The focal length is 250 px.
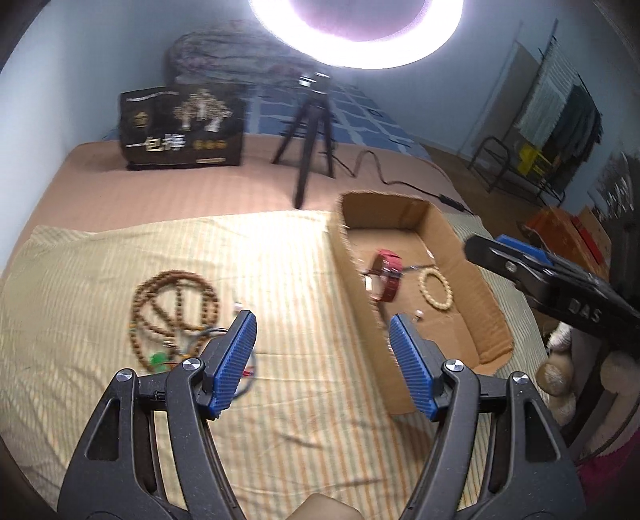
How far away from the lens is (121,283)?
21.4 cm

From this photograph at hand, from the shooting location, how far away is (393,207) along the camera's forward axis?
34.4cm

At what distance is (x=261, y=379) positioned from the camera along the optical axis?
0.661 ft

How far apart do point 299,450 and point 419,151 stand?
2.639ft

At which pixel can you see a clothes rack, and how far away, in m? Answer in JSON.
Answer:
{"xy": [520, 160], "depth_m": 1.439}

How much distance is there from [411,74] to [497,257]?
1.77 m

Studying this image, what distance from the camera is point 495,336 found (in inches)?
9.43

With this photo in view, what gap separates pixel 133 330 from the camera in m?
0.19

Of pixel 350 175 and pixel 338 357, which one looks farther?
pixel 350 175

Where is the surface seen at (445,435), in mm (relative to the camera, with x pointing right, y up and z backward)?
(33, -48, -45)

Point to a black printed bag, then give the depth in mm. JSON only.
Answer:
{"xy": [182, 128], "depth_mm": 321}

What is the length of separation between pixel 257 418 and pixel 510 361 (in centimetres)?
35.6

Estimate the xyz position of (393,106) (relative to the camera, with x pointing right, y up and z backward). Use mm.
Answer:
(521, 1043, -1485)

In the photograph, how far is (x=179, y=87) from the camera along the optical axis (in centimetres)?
27.2

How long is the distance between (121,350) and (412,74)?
1.92 metres

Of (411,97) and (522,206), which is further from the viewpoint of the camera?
(522,206)

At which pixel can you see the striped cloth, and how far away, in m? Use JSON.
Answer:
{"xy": [280, 260], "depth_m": 0.294}

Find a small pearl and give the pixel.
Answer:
(237, 307)

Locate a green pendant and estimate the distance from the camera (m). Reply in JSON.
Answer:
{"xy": [159, 358], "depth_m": 0.181}

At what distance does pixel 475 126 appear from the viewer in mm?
1605

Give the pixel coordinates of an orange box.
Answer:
(560, 232)

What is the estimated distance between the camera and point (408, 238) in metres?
0.37

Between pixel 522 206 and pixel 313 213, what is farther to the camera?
pixel 522 206
